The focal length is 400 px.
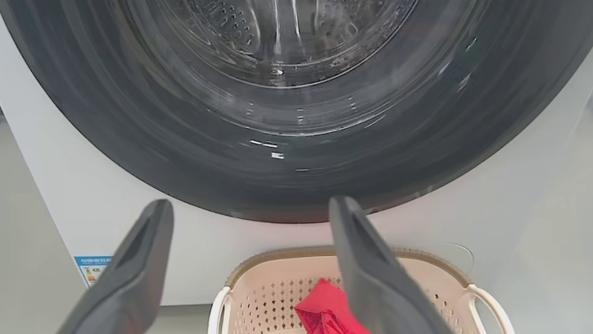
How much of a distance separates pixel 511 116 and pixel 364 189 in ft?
0.448

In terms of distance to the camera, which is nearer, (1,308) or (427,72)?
(427,72)

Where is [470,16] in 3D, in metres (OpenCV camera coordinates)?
(0.146, -0.127, 0.348)

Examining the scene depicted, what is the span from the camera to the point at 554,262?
0.678 m

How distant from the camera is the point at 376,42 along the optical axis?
38.9 centimetres

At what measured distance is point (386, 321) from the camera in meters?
0.075

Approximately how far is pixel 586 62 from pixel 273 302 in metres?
0.407

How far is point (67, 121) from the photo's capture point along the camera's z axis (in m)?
0.340

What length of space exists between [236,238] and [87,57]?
0.863ft

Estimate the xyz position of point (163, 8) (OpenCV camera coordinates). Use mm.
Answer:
(-118, -142, 342)

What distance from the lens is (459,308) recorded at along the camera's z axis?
46.6cm

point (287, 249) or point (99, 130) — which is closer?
point (99, 130)

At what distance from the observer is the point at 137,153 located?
361 mm

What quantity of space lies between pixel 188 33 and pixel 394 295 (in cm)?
34.5

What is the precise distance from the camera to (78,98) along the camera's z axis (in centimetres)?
32.4

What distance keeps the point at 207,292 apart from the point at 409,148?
0.331 meters

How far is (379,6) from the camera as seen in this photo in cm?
37.1

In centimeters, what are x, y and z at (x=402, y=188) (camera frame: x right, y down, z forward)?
(9.7, 2.0, 39.2)

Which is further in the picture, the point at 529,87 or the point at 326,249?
the point at 326,249

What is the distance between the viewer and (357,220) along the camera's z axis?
0.301 ft

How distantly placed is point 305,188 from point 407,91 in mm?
129
